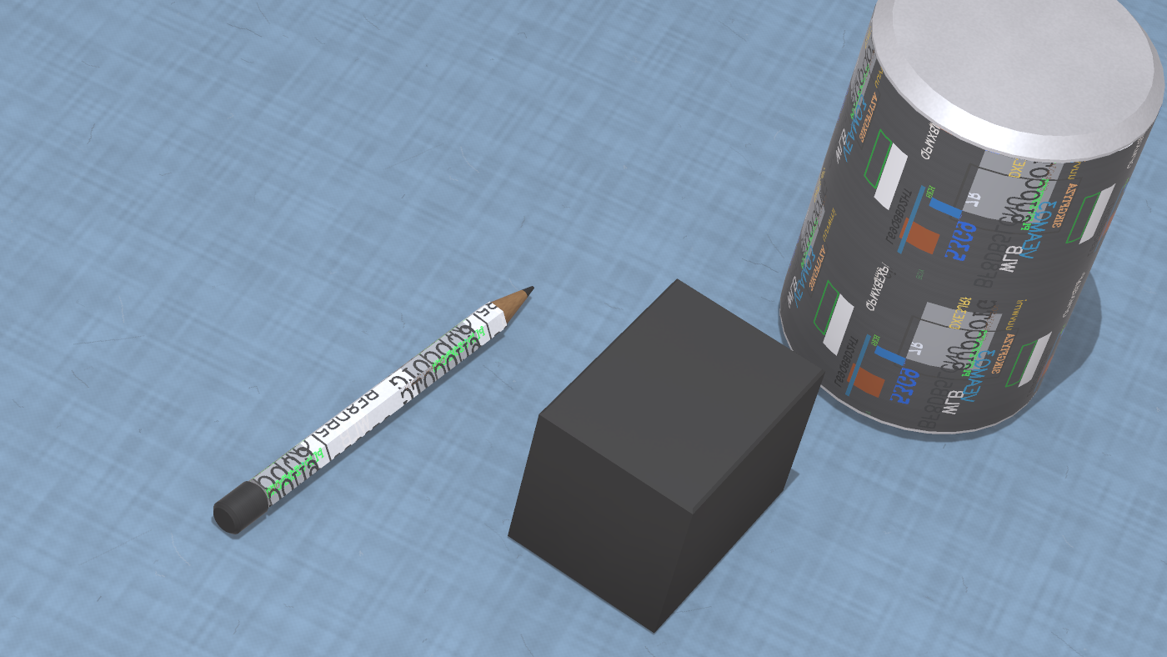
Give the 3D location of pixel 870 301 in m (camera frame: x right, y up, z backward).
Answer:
(0.073, 0.007, -0.792)

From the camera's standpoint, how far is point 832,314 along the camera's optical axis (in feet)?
2.644

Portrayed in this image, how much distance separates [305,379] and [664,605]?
11.3 cm

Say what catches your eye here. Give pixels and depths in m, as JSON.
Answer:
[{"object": "box", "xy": [663, 453], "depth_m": 0.738}]

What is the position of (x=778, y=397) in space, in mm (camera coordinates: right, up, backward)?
(47, -17, -756)

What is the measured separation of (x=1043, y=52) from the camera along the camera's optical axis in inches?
30.07

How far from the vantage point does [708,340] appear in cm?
76.5

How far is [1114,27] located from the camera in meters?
0.775

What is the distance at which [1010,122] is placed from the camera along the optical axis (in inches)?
29.31

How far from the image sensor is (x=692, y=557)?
2.467 ft

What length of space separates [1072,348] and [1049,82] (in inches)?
4.67

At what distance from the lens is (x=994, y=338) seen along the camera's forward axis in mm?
792

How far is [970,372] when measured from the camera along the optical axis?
2.627 ft

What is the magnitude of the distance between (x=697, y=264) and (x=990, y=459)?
0.096 metres

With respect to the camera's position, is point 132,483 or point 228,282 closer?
point 132,483

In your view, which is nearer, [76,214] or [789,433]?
[789,433]

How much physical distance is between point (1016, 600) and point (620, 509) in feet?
0.375
